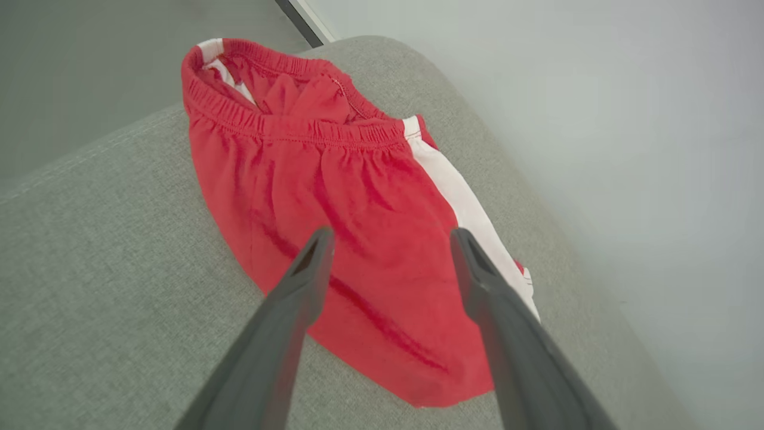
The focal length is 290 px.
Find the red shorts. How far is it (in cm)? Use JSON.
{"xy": [333, 197], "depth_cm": 17.8}
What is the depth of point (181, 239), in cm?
15.4
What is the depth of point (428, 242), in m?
0.19
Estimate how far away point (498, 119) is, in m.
0.43
